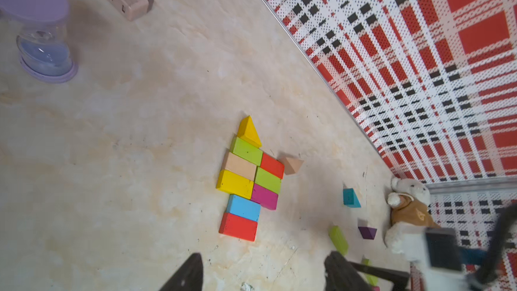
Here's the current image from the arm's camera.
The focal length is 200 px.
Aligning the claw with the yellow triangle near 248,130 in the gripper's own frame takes 27 mm to the left and 39 mm down.
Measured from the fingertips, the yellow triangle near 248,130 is 267 mm away.
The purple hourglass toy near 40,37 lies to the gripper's left.
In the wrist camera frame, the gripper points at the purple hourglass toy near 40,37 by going up.
